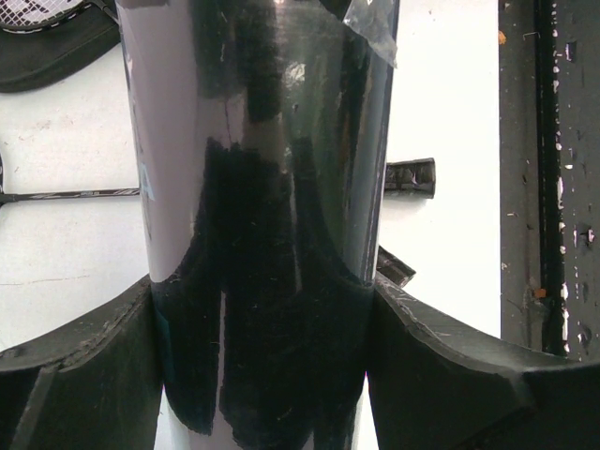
[request] Is the black bag located at (16, 63) left or right of the gripper, and by how much? Measure in cm. Format: JSON Count left as positive.
[reply] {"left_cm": 26.8}
[request] what depth is the black bag located at (16, 63) at
Measure in cm. Format: JSON
[reply] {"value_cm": 42.3}
